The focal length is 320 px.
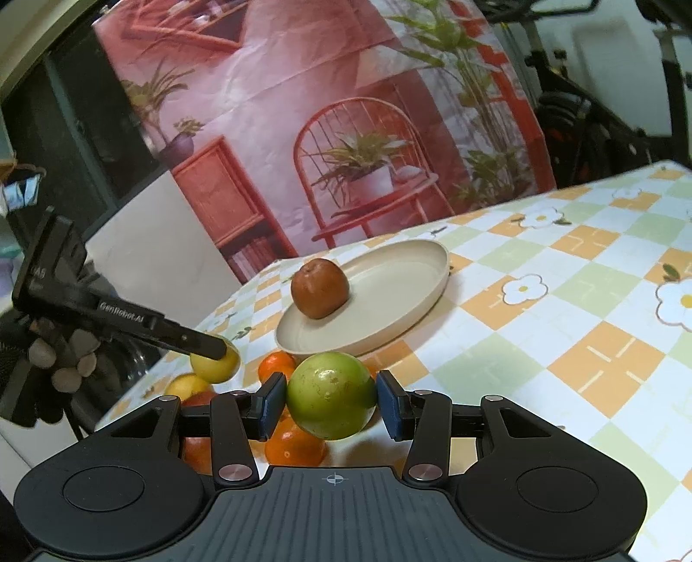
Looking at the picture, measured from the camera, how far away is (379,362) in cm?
25.0

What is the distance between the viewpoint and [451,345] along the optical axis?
22.1 centimetres

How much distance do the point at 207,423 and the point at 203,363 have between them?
0.187m

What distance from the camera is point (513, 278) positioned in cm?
24.5

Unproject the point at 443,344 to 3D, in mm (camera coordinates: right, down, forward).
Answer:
(82, 31, 227)

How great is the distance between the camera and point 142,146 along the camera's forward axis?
1.211m

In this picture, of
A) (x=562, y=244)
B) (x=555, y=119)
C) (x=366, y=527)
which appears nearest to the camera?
(x=366, y=527)

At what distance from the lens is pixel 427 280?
31.1 centimetres

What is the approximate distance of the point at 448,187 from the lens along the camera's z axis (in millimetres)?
983

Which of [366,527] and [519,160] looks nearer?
[366,527]

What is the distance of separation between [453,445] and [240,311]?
48.9 centimetres

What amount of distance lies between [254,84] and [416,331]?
0.927m

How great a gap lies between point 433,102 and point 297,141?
0.466 m

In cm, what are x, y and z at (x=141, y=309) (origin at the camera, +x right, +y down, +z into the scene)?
(-13.6, 0.5, 20.3)

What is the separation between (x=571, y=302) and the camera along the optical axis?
18.0cm

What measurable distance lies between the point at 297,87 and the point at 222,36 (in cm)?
32.3

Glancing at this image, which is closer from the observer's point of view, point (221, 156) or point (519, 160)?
point (221, 156)

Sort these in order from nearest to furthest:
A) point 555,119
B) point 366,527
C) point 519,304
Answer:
point 366,527, point 519,304, point 555,119

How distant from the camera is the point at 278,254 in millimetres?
1008

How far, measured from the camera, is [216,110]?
817 mm

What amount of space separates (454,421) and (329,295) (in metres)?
0.265

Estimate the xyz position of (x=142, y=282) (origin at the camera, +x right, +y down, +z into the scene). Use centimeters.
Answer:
(-85.8, -9.0, 128.8)

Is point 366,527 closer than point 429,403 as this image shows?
Yes
